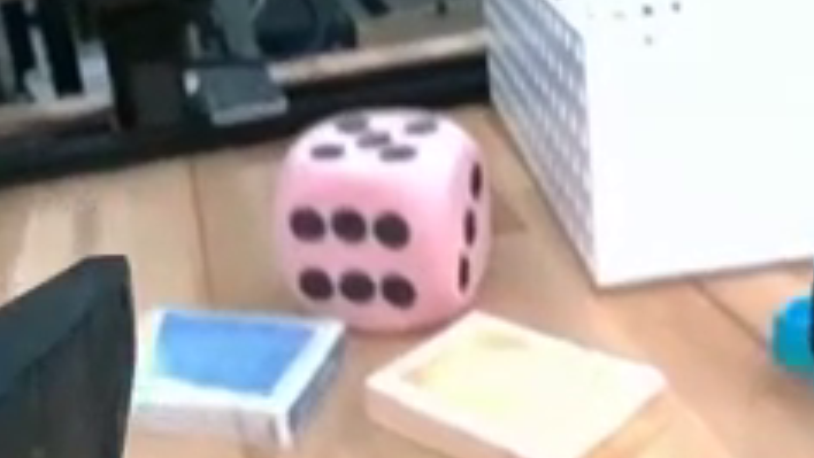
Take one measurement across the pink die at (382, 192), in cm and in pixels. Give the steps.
True size: about 9.8 cm
Endpoints: (382, 111), (382, 328)
Apparent size = 328 - 111 = 217 px
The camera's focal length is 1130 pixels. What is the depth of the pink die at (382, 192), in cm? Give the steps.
Depth = focal length * true size / apparent size = 1130 * 9.8 / 217 = 51.0 cm
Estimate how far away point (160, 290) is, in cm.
56.0
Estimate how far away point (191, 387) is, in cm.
43.8
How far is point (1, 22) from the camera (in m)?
2.454
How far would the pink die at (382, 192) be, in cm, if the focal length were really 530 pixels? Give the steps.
Depth = focal length * true size / apparent size = 530 * 9.8 / 217 = 23.9 cm
